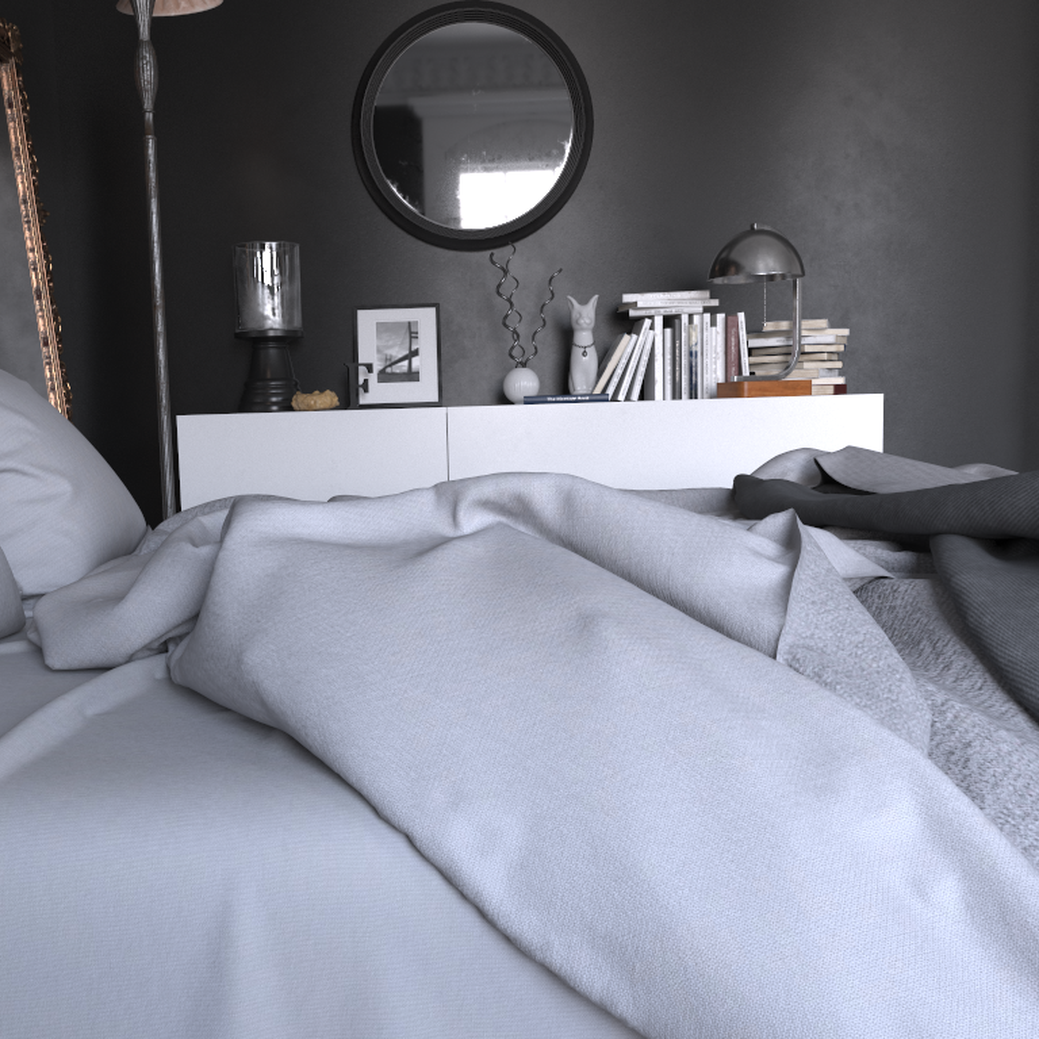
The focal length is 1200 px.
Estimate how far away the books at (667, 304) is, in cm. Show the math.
Endpoints: (618, 306), (718, 301)
Actual size ≈ 36.8 cm
Size in the image = √((718 - 618)² + (306 - 301)²) = 100 px
Depth = focal length × actual size / size in the image = 1200 × 36.8 / 100 = 441.6 cm
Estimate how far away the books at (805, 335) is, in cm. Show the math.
Endpoints: (749, 339), (849, 334)
Actual size ≈ 36.9 cm
Size in the image = √((849 - 749)² + (339 - 334)²) = 100 px
Depth = focal length × actual size / size in the image = 1200 × 36.9 / 100 = 442.8 cm
